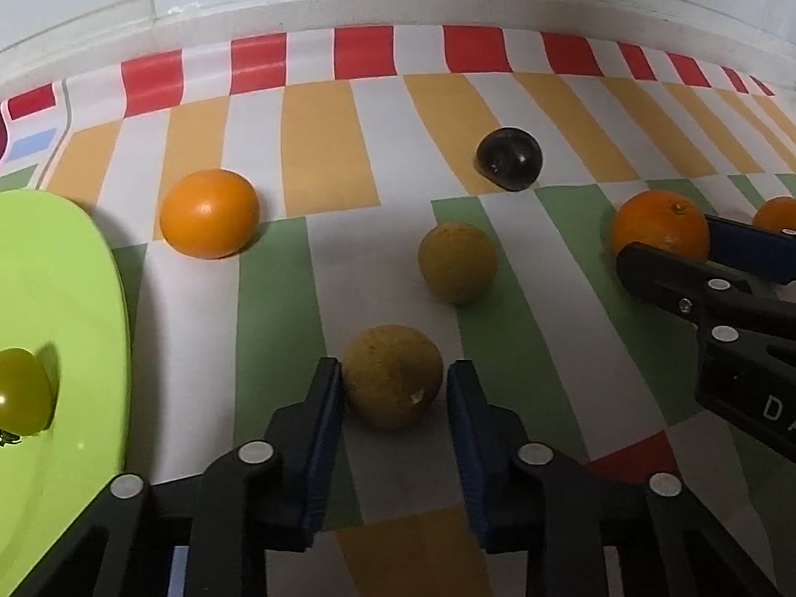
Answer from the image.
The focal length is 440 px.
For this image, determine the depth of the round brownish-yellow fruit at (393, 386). 11cm
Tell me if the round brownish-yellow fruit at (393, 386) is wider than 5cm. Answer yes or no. no
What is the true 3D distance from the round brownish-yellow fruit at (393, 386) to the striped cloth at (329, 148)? 13cm
